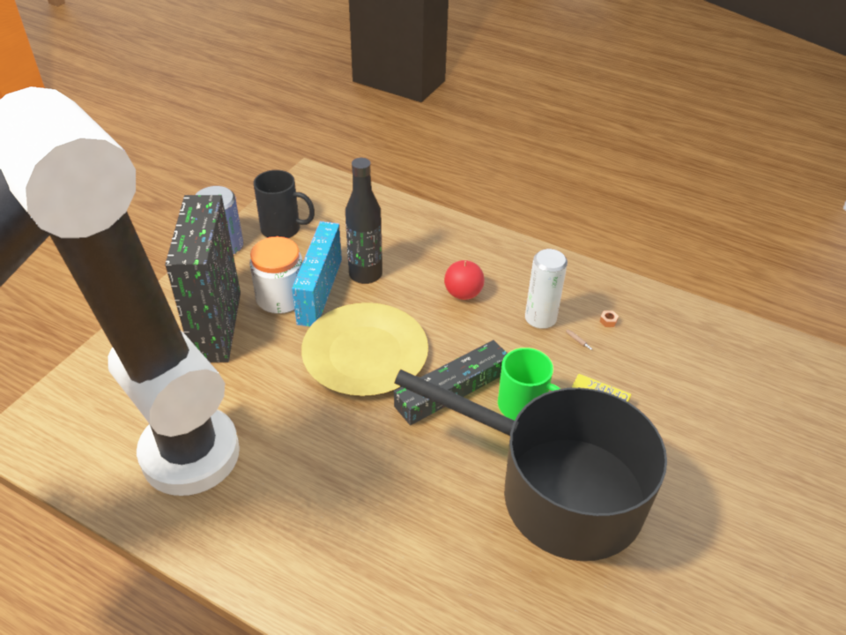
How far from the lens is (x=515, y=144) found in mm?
2872

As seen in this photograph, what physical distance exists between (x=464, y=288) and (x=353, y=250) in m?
0.199

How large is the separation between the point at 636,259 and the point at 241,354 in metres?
1.493

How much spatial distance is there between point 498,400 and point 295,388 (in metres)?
0.311

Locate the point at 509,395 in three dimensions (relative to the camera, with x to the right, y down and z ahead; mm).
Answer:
(126, 113, 1181)

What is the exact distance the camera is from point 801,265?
7.990 feet

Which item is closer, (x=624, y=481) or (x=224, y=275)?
(x=624, y=481)

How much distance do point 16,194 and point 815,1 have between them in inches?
138.75

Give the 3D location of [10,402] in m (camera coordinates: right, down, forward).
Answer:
(-1.022, 0.211, 2.011)

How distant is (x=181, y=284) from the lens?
116.3 centimetres

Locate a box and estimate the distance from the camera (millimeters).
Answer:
(317, 274), 1310 millimeters

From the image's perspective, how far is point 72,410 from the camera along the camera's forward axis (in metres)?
1.211

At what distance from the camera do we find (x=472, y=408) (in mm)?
1070

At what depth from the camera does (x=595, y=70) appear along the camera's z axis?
326.4cm

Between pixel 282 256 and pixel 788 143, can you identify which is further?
pixel 788 143

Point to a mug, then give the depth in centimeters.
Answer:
[525,372], 123.7 centimeters

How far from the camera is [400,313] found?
134.7cm

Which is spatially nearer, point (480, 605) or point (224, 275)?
point (480, 605)

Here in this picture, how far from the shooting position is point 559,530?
3.321ft
